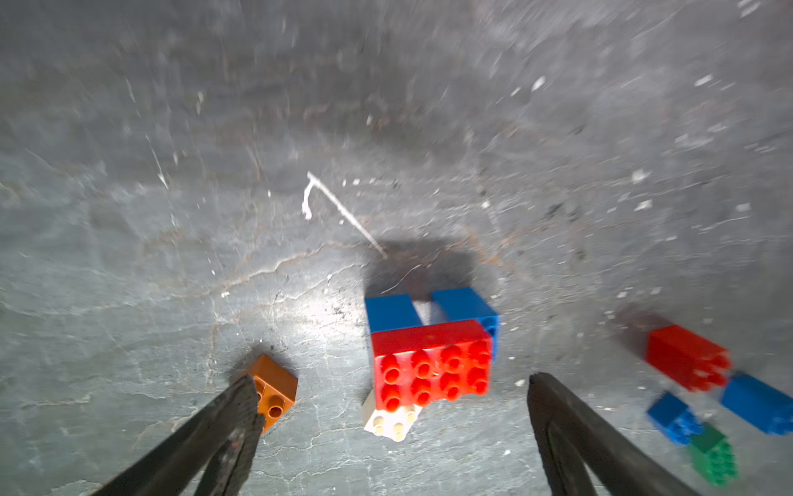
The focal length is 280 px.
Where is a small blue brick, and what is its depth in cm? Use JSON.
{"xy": [392, 314], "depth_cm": 17.2}
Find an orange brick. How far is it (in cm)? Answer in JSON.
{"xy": [276, 383], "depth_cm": 17.5}
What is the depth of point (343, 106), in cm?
15.8
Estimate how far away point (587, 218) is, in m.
0.210
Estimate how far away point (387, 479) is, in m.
0.235
